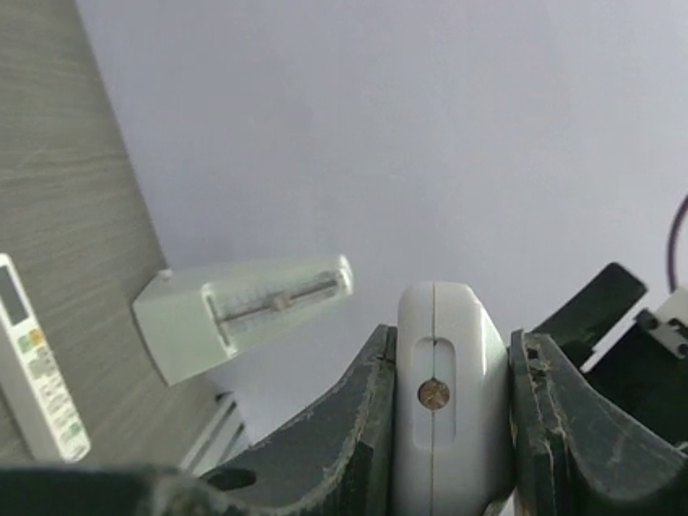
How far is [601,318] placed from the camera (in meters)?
0.312

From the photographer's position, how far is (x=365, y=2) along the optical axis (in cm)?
80.2

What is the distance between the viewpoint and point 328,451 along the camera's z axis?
84mm

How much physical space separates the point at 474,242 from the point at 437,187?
80mm

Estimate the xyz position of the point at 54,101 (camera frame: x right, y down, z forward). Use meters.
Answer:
(-0.253, -0.140, 0.685)

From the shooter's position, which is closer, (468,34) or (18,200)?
(18,200)

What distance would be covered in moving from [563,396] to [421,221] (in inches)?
29.12

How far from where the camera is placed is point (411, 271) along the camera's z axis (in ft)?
2.761

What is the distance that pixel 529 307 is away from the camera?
83.6 cm

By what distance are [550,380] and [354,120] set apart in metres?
0.737

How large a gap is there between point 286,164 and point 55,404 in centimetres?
40.0

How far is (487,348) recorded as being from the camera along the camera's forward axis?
116 millimetres

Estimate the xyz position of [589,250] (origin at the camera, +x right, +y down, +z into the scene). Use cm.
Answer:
(30.1, -0.9, 82.2)

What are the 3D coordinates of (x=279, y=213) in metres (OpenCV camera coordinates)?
(-0.070, -0.052, 0.843)

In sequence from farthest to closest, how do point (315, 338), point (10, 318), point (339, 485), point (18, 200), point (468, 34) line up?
point (315, 338)
point (468, 34)
point (18, 200)
point (10, 318)
point (339, 485)

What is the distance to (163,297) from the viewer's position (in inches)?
28.27

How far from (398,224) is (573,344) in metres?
0.535

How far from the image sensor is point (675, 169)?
0.800 m

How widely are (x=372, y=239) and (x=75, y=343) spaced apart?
35.1 cm

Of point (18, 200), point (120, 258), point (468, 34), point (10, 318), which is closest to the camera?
point (10, 318)

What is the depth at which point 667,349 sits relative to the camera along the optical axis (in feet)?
1.019

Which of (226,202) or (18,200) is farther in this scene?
(226,202)

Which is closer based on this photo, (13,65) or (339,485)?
(339,485)
